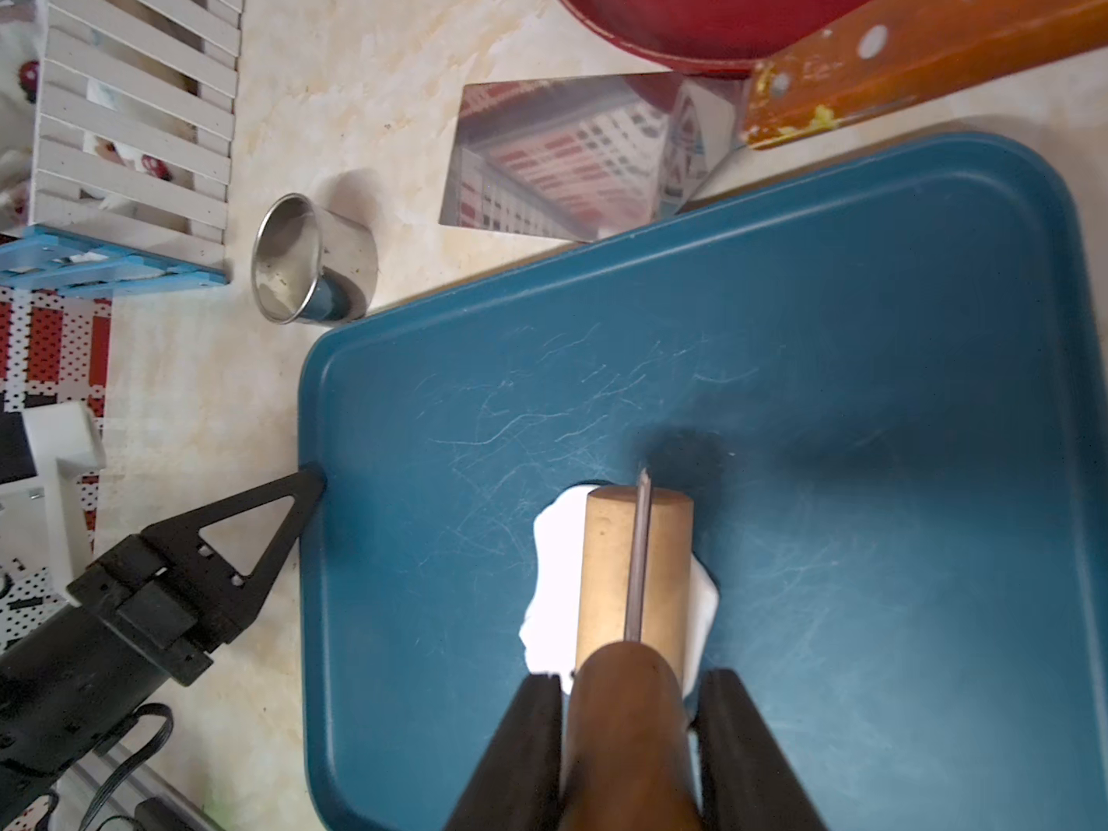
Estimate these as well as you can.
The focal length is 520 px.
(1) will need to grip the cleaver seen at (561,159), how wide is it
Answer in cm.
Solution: 6.6cm
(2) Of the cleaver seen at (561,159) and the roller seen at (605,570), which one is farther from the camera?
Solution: The cleaver
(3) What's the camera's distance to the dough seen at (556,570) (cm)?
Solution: 20.8cm
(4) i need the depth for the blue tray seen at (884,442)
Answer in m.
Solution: 0.164m
